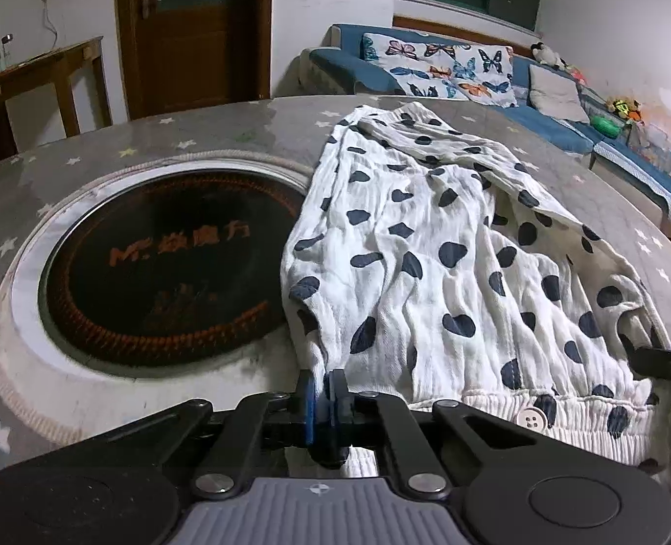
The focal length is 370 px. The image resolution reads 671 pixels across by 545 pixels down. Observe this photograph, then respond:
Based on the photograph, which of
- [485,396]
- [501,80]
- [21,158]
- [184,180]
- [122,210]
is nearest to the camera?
[485,396]

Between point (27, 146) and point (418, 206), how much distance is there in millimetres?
2362

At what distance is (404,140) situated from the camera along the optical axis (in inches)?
15.07

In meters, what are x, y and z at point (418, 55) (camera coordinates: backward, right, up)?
(-1.846, 0.499, 1.284)

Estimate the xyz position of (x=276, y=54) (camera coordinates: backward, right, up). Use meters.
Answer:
(-1.818, -0.324, 1.261)

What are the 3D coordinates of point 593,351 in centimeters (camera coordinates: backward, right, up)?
(-18.0, 15.9, -4.6)

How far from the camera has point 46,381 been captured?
0.150 m

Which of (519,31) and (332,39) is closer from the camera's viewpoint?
(332,39)

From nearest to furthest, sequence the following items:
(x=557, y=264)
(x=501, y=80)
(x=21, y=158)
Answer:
(x=557, y=264)
(x=21, y=158)
(x=501, y=80)

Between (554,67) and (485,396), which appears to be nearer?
(485,396)

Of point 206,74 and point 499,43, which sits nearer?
point 206,74

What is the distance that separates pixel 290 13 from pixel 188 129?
1.800 meters

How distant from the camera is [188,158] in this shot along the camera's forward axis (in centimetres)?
35.0

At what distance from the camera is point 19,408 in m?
0.132

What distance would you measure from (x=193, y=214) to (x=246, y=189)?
5.6 centimetres

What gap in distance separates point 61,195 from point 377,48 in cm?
196.0

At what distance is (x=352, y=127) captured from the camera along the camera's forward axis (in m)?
0.409

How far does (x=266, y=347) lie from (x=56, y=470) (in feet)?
0.470

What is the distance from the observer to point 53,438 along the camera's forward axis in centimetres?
12.7

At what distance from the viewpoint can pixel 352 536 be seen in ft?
0.150

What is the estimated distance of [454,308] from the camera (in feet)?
0.653

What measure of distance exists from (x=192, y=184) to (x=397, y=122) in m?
0.272

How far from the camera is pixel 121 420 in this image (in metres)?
0.146
